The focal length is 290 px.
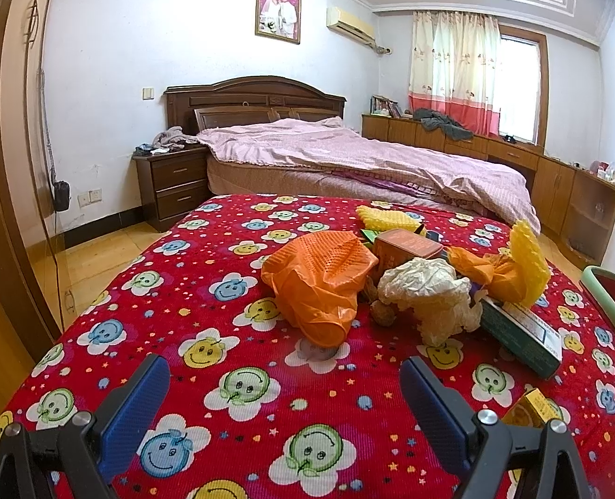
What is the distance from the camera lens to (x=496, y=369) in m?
0.158

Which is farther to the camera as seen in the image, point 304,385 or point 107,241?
point 107,241

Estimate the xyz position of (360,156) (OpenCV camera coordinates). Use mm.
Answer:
(255, -443, 1308)

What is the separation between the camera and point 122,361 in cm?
15.2

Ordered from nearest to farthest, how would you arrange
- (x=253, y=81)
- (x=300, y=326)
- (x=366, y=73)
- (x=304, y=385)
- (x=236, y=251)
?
(x=304, y=385) < (x=300, y=326) < (x=236, y=251) < (x=253, y=81) < (x=366, y=73)

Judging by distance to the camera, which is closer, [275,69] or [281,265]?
[281,265]

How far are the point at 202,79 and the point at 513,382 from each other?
2.438 meters

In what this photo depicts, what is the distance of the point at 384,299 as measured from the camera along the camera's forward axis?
0.660 feet

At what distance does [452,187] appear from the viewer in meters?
0.921

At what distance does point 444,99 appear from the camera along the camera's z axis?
2.996 meters

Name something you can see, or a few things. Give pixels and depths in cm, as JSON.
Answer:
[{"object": "brown carton", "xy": [407, 247], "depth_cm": 22.0}, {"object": "red smiley-face cloth", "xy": [243, 388], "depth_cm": 14.7}, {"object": "crumpled whitish bag", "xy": [431, 294], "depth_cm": 16.7}, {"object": "orange plastic bag", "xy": [320, 285], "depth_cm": 20.5}, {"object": "dark nightstand", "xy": [173, 187], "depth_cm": 167.4}]

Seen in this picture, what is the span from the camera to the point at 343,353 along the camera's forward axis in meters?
0.175

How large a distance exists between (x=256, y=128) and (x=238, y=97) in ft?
1.197

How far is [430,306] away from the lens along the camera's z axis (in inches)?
6.84

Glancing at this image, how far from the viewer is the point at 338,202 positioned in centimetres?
47.1

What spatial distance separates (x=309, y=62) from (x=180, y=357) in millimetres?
3189

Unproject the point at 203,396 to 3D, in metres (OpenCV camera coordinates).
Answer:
(-0.058, 0.082, 0.139)

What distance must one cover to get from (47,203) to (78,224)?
0.929 m
